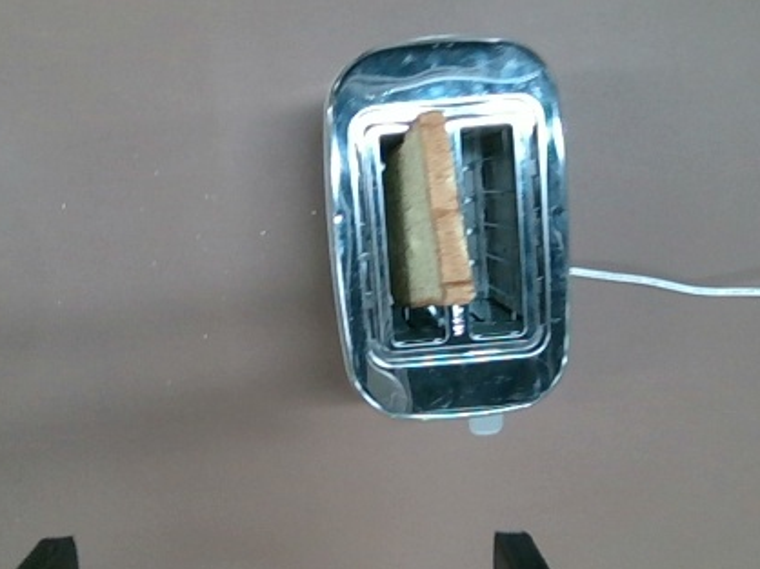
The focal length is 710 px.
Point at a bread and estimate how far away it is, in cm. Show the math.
Position in the image: (424, 208)
Endpoints: (410, 127), (435, 303)
Span in pixels = sqrt((435 - 410)^2 + (303 - 127)^2) = 178 px
True span ≈ 10.9 cm
Distance = focal length * true span / span in pixels = 710 * 10.9 / 178 = 43.5 cm
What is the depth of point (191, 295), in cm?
63.9
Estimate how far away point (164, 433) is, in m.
0.658
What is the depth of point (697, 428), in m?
0.653
